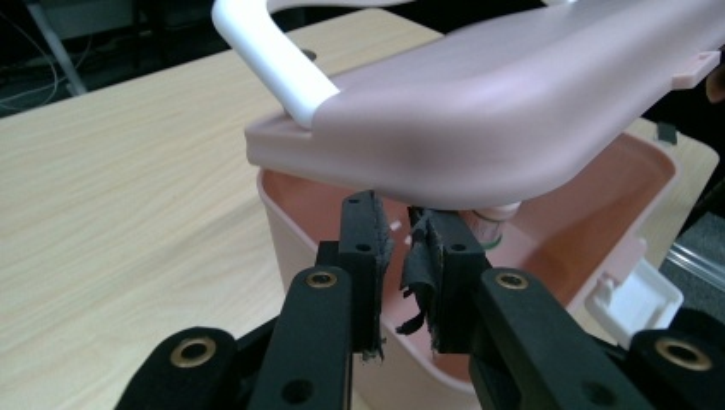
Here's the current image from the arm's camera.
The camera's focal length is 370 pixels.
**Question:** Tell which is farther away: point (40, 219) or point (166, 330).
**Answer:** Point (40, 219), by depth.

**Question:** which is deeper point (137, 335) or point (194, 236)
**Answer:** Point (194, 236) is farther.

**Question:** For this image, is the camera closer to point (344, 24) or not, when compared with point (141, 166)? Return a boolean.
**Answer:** False

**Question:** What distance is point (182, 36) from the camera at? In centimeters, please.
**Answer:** I'd estimate 119.1cm.

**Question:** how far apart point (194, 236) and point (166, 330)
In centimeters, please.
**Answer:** Around 8.6cm.

